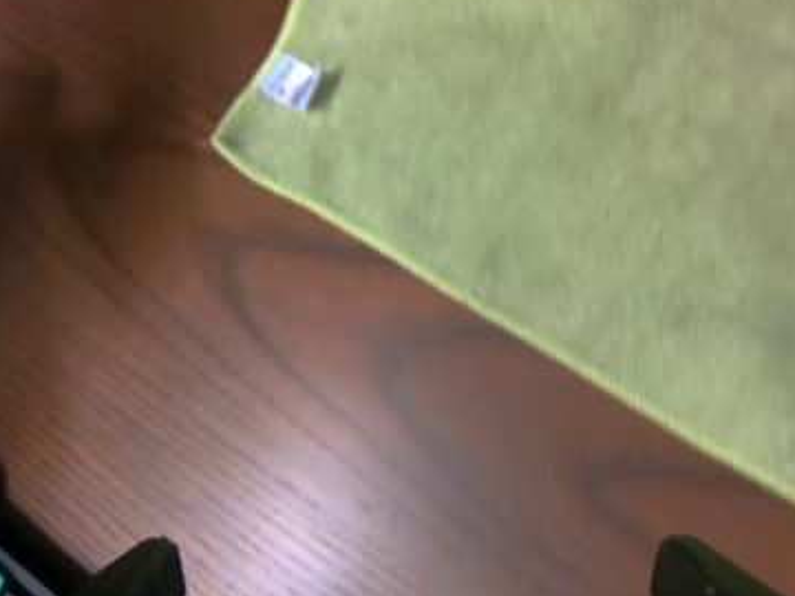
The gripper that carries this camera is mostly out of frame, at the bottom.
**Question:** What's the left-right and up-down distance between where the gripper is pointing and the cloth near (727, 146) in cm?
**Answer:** Shift it 12.1 cm right and 2.1 cm up.

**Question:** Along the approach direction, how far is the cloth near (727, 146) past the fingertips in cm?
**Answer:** Something like 20.8 cm.

